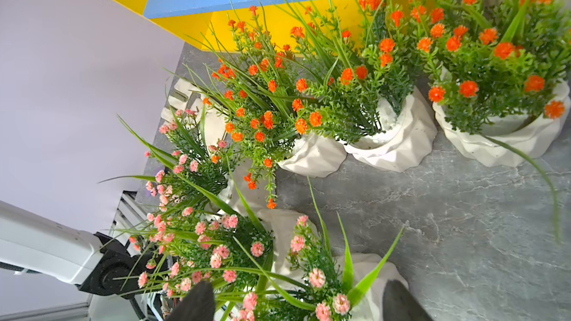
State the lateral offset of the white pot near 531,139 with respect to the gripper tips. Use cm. right by 16.6 cm
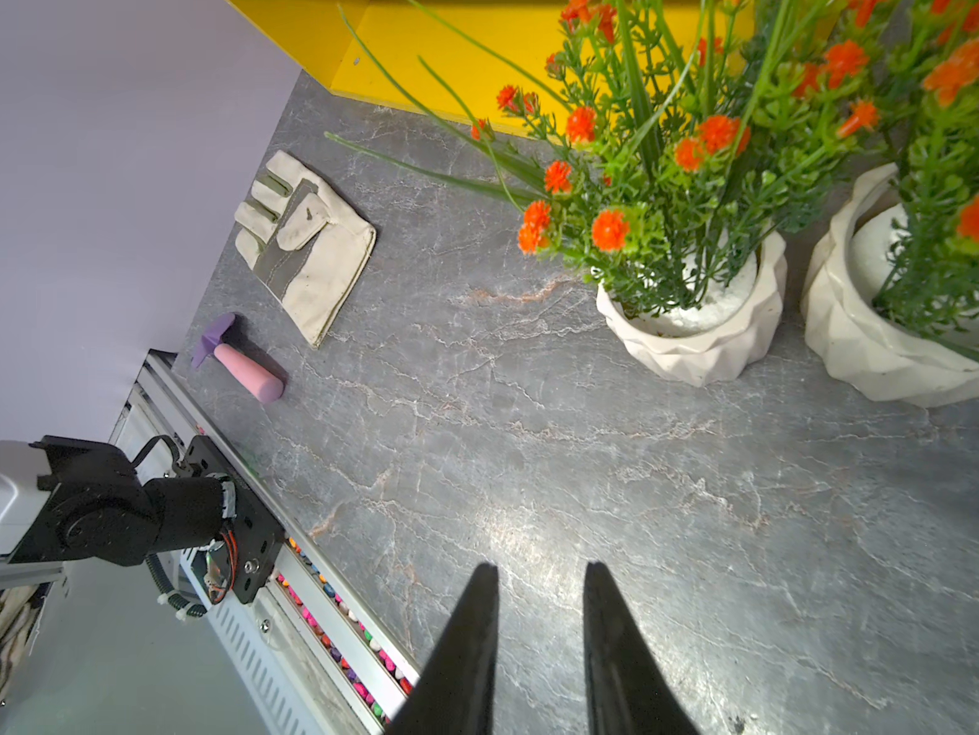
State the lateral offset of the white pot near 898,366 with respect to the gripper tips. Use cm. right by 13.7 cm
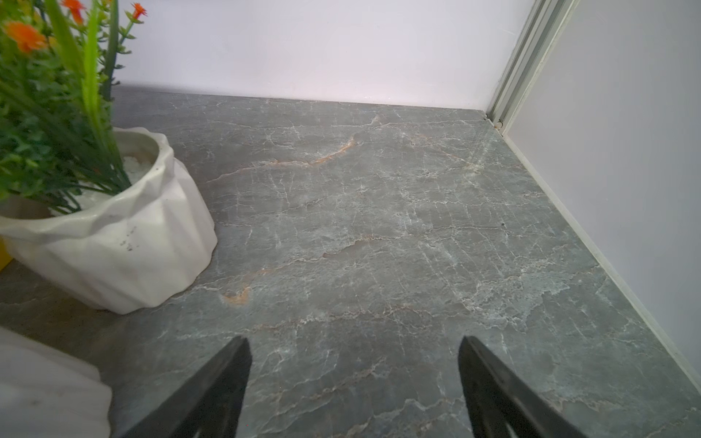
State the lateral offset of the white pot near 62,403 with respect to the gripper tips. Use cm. left by 12.5 cm
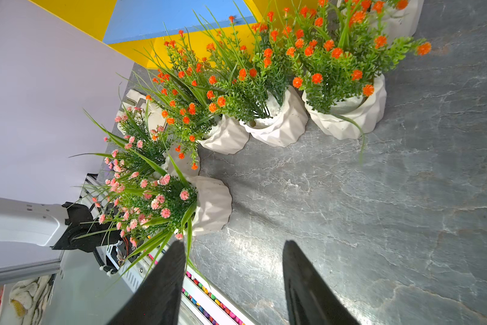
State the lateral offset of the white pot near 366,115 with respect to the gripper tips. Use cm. right by 14.6 cm
